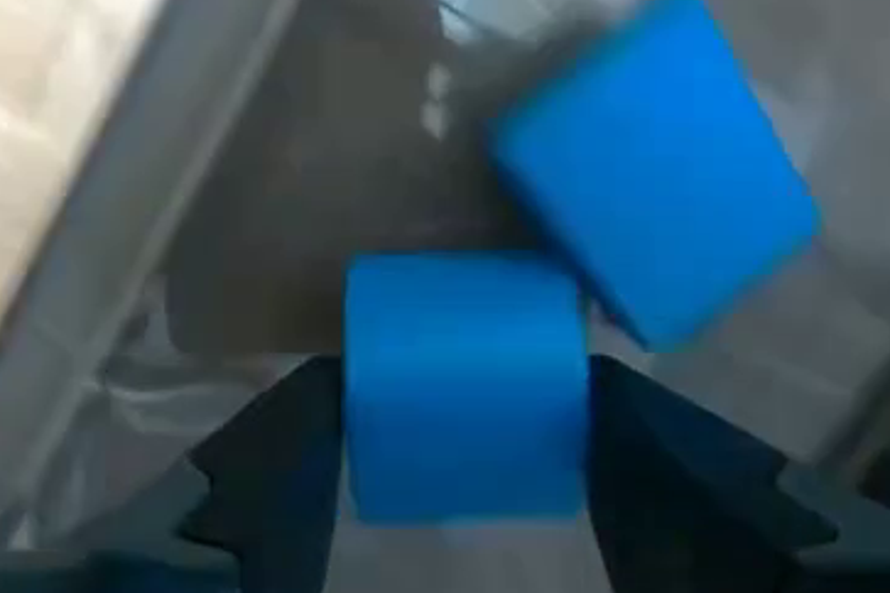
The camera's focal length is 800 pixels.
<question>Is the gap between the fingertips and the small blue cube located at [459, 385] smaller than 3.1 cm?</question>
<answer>Yes</answer>
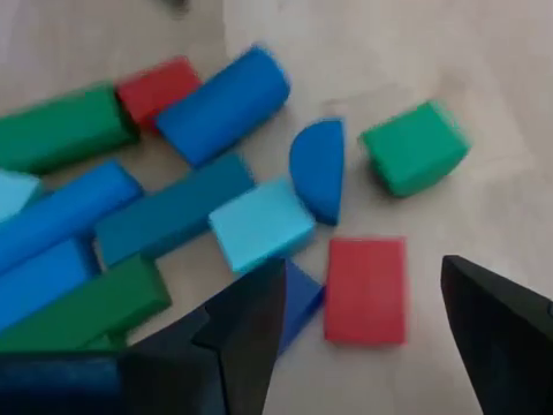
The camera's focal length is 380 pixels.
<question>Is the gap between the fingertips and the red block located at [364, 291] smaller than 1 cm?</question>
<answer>No</answer>
